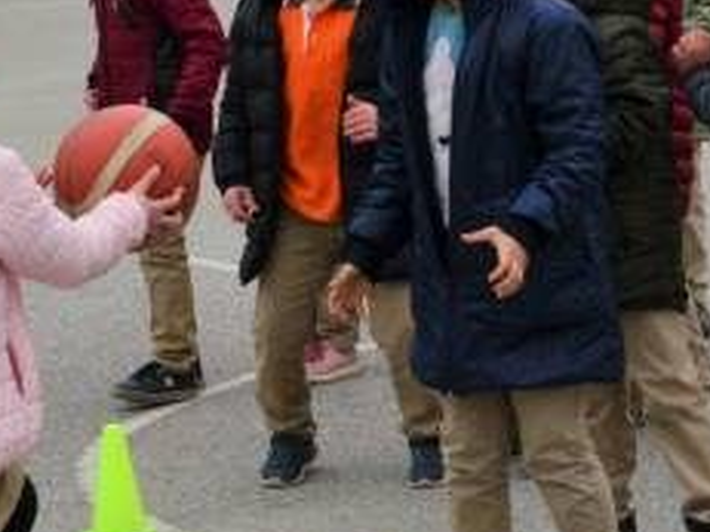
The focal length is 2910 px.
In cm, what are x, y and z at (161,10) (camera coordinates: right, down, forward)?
(-59, -77, 883)

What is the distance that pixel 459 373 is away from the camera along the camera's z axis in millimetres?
6002

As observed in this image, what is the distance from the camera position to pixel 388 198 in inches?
246

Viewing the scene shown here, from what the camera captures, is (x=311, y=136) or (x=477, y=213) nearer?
(x=477, y=213)

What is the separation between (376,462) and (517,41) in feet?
8.03

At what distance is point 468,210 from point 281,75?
1.89 meters

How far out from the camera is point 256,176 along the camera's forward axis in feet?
25.7

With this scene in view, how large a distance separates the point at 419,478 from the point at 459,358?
1.89 meters

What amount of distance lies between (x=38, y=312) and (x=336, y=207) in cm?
290

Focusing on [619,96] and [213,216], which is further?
[213,216]

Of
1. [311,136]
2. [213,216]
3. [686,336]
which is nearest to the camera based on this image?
[686,336]

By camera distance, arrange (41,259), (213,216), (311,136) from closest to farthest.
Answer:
(41,259) < (311,136) < (213,216)

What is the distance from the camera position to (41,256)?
18.1 ft

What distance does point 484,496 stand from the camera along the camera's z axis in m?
6.19

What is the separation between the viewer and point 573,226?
5.91 m

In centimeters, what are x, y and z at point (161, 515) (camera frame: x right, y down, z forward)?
(-52, 66, 778)

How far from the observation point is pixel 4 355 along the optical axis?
5.52 m

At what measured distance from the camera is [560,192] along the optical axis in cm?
583

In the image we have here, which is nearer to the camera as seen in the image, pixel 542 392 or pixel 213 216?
pixel 542 392

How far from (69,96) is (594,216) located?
10655mm

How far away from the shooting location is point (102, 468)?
7655 millimetres

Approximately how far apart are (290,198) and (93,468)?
105cm

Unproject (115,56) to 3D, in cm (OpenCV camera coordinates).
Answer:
(-74, -65, 899)
